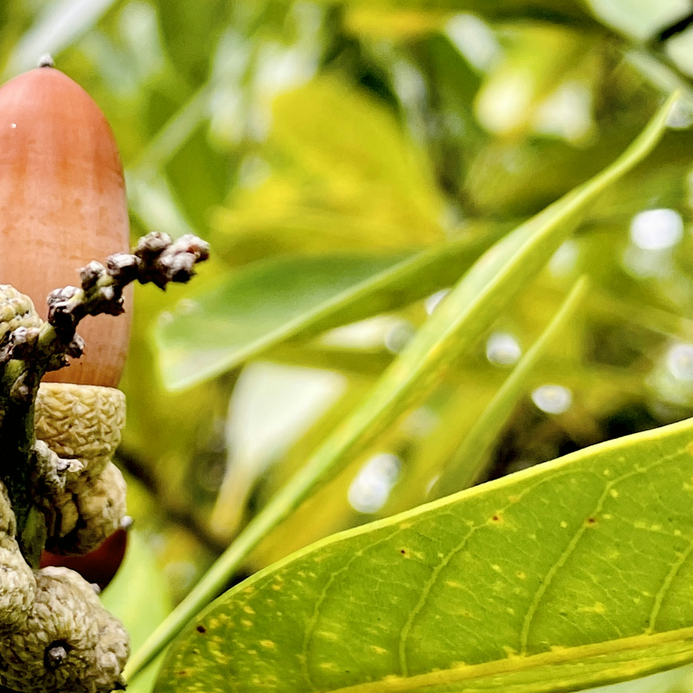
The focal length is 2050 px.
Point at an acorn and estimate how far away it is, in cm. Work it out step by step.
Position in the image: (31, 212)
Edge pixels: (29, 72), (48, 379)
Span in pixels = √((48 - 29)² + (379 - 72)²) = 308 px
Actual span ≈ 2.3 cm
Distance = focal length × actual span / span in pixels = 2050 × 2.3 / 308 = 15.3 cm
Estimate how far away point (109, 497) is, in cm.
15.0
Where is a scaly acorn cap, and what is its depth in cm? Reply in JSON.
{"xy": [64, 646], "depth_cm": 14.2}
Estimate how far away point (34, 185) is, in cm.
14.9
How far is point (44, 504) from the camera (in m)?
0.146
